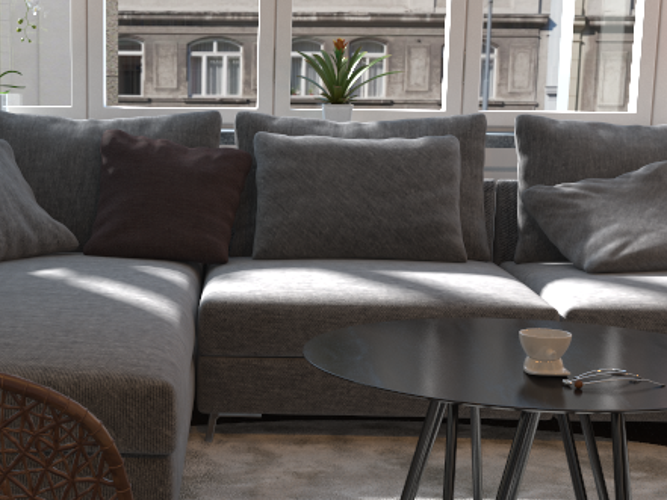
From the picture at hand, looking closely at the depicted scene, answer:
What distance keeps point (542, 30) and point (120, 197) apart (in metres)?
54.2

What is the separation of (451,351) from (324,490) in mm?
761

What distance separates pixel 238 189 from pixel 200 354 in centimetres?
81

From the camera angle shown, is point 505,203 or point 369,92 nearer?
point 505,203

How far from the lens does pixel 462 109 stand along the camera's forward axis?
16.6ft

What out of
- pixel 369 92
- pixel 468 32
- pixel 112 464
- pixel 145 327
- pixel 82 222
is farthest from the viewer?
pixel 369 92

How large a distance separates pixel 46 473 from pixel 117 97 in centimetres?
6008

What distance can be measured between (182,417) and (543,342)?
75 cm

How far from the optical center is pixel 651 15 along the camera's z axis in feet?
16.6

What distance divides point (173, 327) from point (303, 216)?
3.78 feet

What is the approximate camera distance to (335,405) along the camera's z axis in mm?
3589

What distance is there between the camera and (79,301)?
326 cm

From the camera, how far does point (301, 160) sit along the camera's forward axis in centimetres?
425

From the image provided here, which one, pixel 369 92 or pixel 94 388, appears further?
pixel 369 92

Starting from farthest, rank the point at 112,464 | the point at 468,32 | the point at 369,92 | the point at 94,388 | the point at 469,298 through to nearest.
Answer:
the point at 369,92 > the point at 468,32 > the point at 469,298 > the point at 94,388 > the point at 112,464

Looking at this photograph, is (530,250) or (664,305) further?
(530,250)

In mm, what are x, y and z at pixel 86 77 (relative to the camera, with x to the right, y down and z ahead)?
(-913, -639, 4950)

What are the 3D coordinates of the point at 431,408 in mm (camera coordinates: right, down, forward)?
(185, 301, 2552)

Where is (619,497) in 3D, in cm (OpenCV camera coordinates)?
(52, 45, 248)

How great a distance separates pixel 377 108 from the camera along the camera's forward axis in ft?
193

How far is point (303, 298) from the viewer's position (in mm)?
3595

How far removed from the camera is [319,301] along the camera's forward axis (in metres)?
3.59

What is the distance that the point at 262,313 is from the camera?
11.6ft
